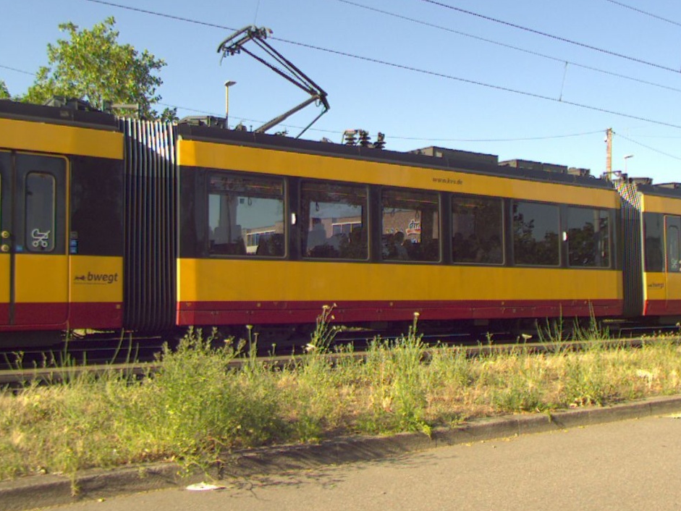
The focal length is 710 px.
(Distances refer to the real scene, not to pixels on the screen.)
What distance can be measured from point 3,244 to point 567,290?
1185cm

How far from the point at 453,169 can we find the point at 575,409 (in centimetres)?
796

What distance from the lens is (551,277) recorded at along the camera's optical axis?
52.6 feet

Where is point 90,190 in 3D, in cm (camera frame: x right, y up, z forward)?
(-452, 112, 1252)

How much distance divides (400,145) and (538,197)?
3.64 metres

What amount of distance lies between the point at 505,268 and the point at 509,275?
0.67 ft

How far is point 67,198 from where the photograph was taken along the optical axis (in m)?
9.98

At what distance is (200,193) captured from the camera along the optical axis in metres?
11.4

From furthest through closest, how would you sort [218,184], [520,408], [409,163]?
[409,163]
[218,184]
[520,408]

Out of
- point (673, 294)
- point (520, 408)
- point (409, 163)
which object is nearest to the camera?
point (520, 408)

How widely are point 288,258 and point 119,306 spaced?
9.94 feet

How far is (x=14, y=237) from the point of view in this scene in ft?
31.0

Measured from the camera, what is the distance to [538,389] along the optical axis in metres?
6.97

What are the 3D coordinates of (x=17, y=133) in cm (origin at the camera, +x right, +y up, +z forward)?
(-449, 163, 956)

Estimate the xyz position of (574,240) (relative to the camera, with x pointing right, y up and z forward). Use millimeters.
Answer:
(5216, 311, 16558)

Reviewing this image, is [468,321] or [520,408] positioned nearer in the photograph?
[520,408]

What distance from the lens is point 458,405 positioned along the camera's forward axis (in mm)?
6860

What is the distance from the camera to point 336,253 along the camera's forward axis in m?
12.8

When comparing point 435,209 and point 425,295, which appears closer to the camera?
point 425,295

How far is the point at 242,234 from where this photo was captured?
12.4 m

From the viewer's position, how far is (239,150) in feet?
38.2

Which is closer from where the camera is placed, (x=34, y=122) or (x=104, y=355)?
(x=34, y=122)

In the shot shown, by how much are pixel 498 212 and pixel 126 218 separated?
8.99m
